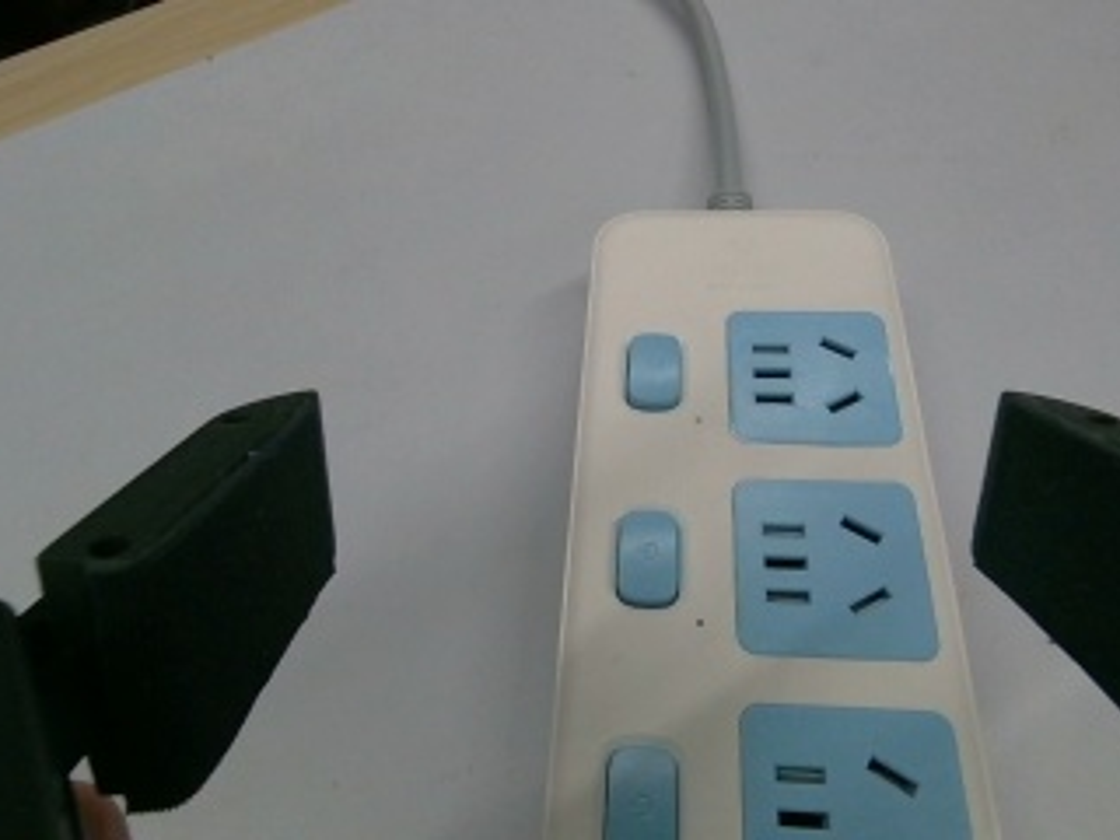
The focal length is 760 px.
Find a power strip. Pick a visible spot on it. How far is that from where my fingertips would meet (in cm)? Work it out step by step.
Where the fingertips would meet: at (663, 470), depth ≈ 11.4 cm
Power strip: at (764, 701), depth ≈ 12.7 cm
Ahead = object depth − fingertip depth = 12.7 − 11.4 = 1.3 cm
Right of the fingertips ≈ 1.8 cm
Down from the fingertips ≈ 4.0 cm
Total distance = √(ahead² + right² + down²) = √(1.3² + 1.8² + 4.0²) = 4.6 cm
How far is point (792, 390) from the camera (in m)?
0.158
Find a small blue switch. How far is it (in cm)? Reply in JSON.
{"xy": [652, 365], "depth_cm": 16.2}
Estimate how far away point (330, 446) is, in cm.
19.5
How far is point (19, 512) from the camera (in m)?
0.191
